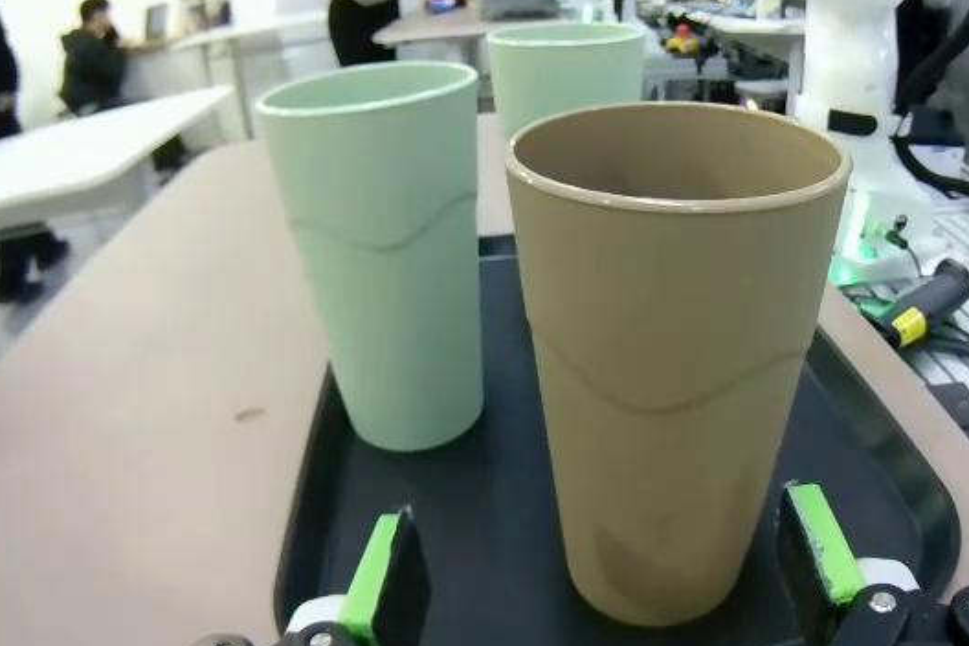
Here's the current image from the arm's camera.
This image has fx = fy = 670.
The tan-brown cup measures 70mm across.
